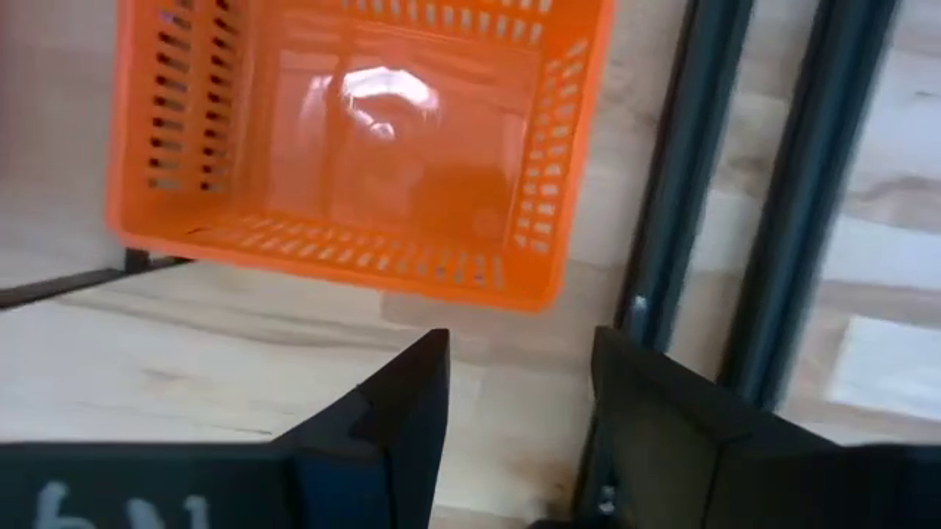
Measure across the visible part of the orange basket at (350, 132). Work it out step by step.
Real size ≈ 15.7 cm
Edge pixels: (113, 128), (585, 156)
Size in the image = sqrt((585 - 113)^2 + (156 - 128)^2) = 473 px
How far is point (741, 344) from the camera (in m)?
0.218
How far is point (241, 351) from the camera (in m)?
0.228
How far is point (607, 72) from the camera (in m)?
0.213
